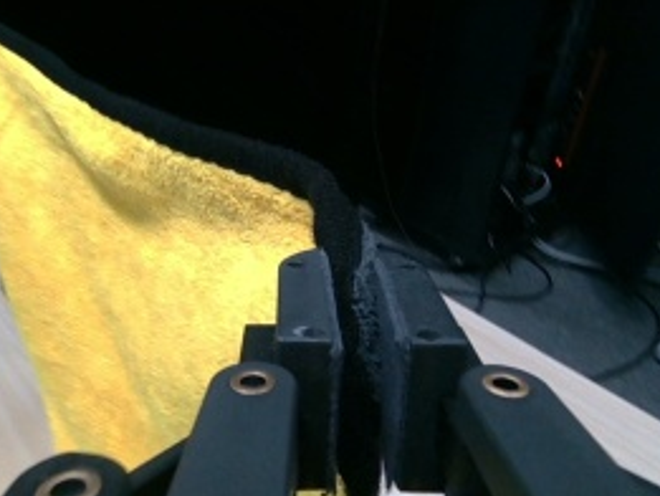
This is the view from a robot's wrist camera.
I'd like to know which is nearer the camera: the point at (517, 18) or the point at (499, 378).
point at (499, 378)
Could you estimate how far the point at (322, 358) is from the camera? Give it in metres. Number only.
0.07
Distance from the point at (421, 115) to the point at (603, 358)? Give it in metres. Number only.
0.90
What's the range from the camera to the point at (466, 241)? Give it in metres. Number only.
1.75
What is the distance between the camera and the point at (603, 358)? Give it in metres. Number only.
1.67
